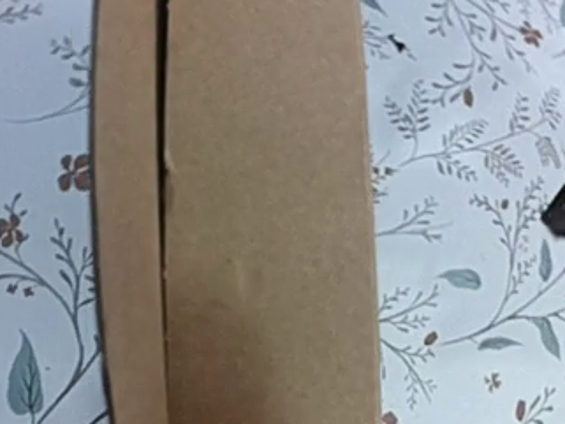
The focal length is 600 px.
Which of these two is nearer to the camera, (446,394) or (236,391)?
(236,391)

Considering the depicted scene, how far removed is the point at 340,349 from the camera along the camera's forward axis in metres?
0.081

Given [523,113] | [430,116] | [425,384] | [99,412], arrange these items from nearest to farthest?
[99,412] → [425,384] → [430,116] → [523,113]

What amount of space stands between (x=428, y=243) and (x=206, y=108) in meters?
0.214

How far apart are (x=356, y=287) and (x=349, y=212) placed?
0.036 ft

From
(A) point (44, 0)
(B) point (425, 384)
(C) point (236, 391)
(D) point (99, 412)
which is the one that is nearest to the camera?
(C) point (236, 391)

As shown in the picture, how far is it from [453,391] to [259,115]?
0.226m

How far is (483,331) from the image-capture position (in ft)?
0.934

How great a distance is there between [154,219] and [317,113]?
0.029 m

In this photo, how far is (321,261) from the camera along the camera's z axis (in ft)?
0.276

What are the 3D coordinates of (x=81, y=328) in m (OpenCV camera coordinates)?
(-0.078, 0.044, 0.220)

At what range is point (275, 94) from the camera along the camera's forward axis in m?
0.089

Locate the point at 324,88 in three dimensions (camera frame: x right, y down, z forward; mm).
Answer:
(6, -19, 89)

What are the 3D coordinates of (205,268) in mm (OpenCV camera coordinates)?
(-11, 8, 84)

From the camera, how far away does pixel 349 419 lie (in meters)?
0.079

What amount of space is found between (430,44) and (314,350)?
26.3 centimetres

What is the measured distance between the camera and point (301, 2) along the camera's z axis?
0.299 feet

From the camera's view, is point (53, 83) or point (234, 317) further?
point (53, 83)

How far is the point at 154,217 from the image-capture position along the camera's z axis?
0.079 meters

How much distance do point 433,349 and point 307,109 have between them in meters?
0.212

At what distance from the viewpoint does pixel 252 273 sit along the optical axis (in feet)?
0.275

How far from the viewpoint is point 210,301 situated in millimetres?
83
